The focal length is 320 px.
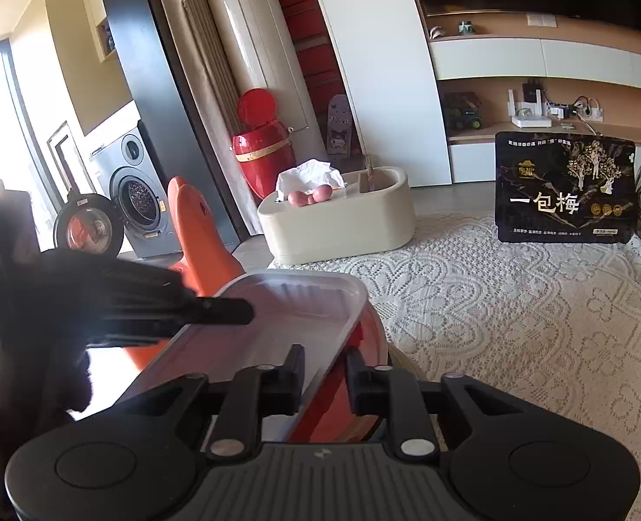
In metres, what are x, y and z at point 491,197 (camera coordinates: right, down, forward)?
(0.822, -0.310, 1.383)

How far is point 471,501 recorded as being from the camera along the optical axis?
0.037m

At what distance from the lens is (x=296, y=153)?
5.130ft

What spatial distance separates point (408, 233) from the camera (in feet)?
1.597

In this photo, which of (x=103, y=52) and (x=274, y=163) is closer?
(x=274, y=163)

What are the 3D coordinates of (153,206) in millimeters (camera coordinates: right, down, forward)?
(-997, -334, 1729)

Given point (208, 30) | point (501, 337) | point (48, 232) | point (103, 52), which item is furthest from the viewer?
point (48, 232)

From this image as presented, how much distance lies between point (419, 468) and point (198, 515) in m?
0.039

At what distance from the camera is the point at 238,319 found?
183mm

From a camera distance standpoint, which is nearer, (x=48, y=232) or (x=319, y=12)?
(x=319, y=12)

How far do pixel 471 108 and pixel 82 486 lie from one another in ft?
6.076

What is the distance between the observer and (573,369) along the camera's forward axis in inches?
9.25

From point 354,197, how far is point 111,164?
1.814 metres

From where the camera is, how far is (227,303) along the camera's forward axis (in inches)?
7.12

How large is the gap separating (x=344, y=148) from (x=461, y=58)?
88.1cm

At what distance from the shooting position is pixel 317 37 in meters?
1.523

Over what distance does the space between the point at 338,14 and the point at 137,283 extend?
1.618m

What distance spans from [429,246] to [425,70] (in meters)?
1.244

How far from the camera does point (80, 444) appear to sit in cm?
4.4

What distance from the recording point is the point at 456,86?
58.06 inches

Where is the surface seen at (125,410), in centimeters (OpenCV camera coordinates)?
(-4.7, 3.6, 6.2)

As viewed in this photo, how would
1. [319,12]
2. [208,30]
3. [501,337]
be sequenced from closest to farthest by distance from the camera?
1. [501,337]
2. [208,30]
3. [319,12]

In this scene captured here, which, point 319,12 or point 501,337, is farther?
point 319,12
